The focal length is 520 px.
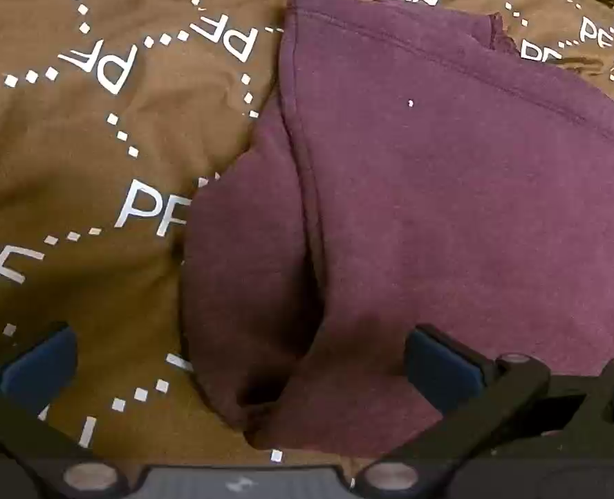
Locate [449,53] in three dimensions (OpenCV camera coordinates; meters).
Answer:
(0.084, -0.110, 0.273)

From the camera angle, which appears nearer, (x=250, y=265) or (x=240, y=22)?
(x=250, y=265)

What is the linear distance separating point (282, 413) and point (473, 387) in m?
0.068

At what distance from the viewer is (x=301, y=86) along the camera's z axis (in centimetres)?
23.5

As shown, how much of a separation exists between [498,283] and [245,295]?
0.127 meters

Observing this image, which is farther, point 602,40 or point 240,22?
point 602,40

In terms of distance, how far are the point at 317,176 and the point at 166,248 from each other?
7.3 centimetres

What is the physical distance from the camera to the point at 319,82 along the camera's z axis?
0.240 meters

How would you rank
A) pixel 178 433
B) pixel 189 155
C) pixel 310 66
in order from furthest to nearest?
pixel 310 66, pixel 189 155, pixel 178 433

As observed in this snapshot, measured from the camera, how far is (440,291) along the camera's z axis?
22.7 centimetres

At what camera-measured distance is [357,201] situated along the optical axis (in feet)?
0.740

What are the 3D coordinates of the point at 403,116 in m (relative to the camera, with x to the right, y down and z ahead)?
(0.050, -0.066, 0.253)

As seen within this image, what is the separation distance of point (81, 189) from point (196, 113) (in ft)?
0.215

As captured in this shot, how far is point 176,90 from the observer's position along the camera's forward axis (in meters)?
0.220

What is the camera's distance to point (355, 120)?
24.3cm

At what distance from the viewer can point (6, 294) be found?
0.509ft

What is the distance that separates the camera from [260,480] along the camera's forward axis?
6.2cm

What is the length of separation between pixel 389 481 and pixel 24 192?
0.545ft

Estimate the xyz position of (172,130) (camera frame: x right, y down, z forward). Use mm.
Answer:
(-59, -52, 216)

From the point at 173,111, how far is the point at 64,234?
77 millimetres

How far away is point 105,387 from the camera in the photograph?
166 millimetres

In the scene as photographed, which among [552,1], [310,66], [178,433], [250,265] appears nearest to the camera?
[178,433]

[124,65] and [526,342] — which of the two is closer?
[124,65]
